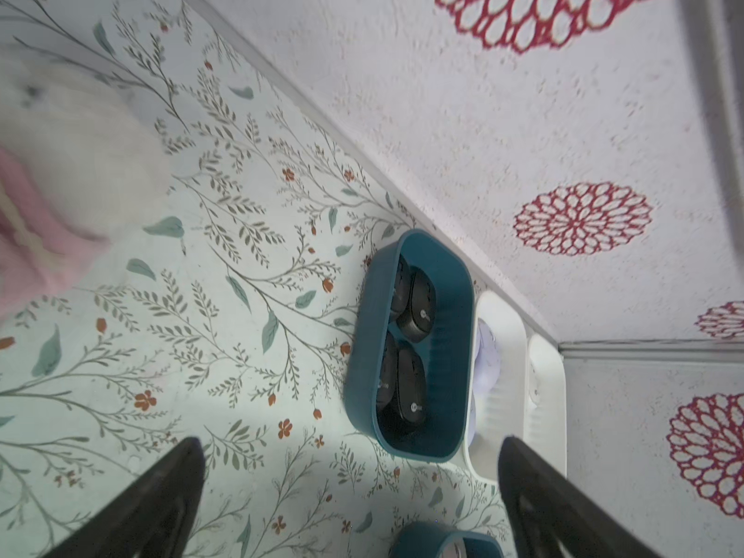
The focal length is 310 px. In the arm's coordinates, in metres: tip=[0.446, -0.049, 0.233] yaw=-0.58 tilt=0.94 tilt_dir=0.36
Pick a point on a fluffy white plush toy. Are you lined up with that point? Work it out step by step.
Fluffy white plush toy: pixel (49, 171)
Going straight down, the gripper lands at: (189, 393)
Offset right in the image ≈ -0.096 m
Offset up in the image ≈ 0.109 m
Image right, in the arm's axes = (cos(yaw), sin(yaw)) = (cos(-0.58), sin(-0.58)) = (0.836, -0.548)
Image up, in the arm's axes = (-sin(yaw), cos(yaw)) = (0.548, 0.836)
Move = offset right × image right + offset up × image up = -0.096 × (0.836, -0.548) + 0.109 × (0.548, 0.836) = (-0.021, 0.144) m
Goal = tip + move = (0.446, -0.049) + (-0.021, 0.144) = (0.425, 0.095) m
Distance to move = √((-0.021)² + 0.144²) = 0.146 m
Lined up (within 0.02 m)? 0.146 ≥ 0.02, so no
